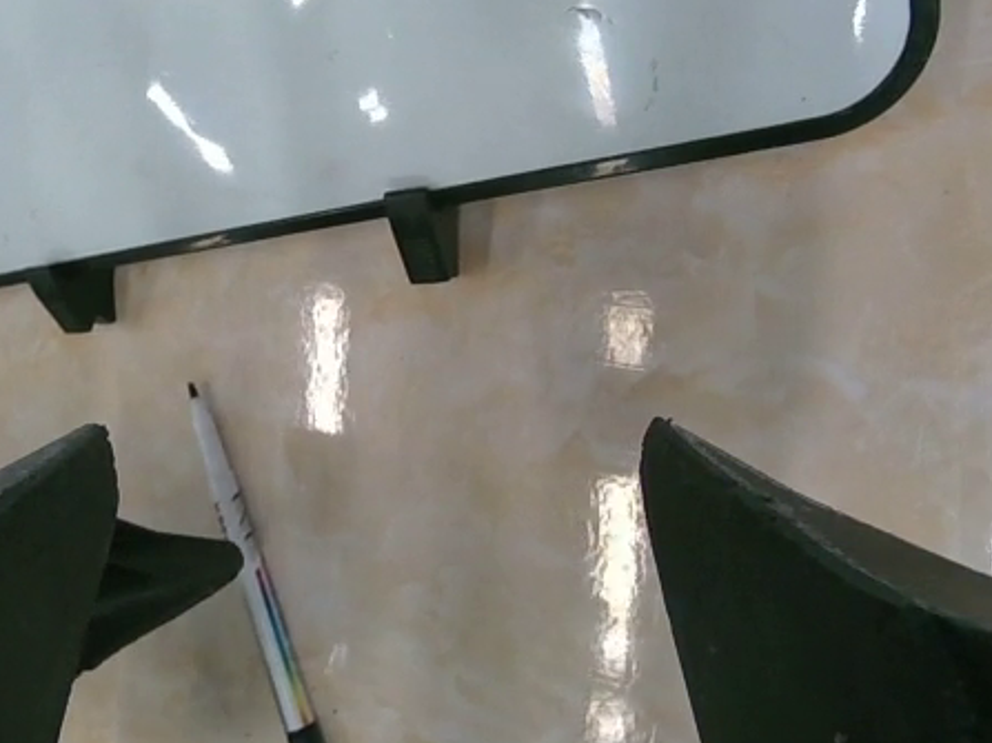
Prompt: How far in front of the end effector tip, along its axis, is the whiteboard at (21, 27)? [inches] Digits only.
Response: 6.4

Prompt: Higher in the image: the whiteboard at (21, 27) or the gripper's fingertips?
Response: the whiteboard at (21, 27)

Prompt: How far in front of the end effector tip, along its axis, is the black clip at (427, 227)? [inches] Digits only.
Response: 4.0

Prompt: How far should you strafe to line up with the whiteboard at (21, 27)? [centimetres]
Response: 11.5 to the left

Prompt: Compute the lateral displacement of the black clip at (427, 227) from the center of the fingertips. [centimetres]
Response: 1.1 to the right

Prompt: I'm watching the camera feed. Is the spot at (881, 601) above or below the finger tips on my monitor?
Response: below

